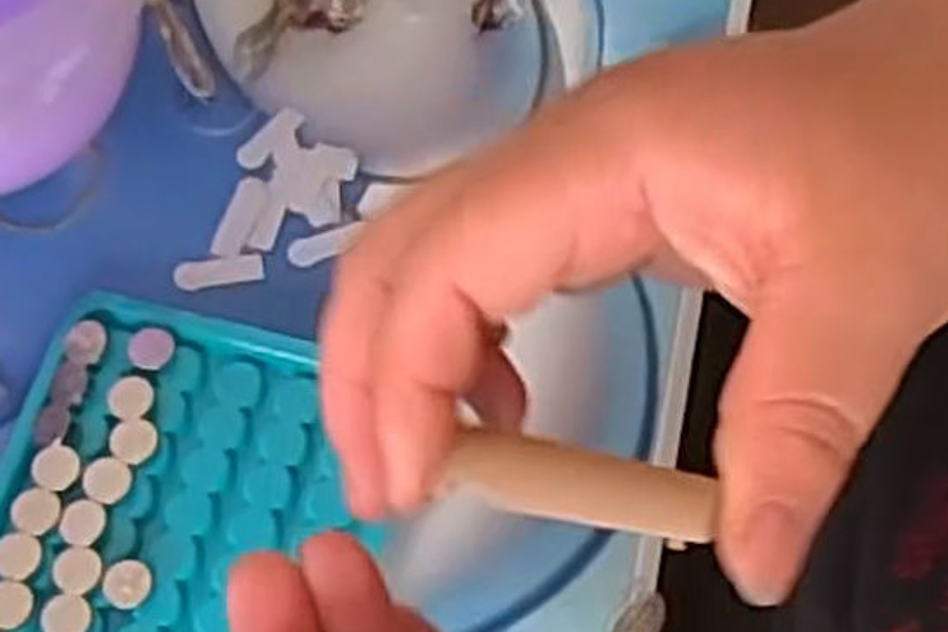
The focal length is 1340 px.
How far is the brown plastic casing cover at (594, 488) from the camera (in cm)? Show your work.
Endpoints: (446, 459), (716, 519)
Actual size ≈ 4.5 cm
Size in pixels = √((716 − 446)² + (519 − 459)²) = 277 px
Distance from the camera = focal length × actual size / size in pixels = 1340 × 4.5 / 277 = 21.8 cm
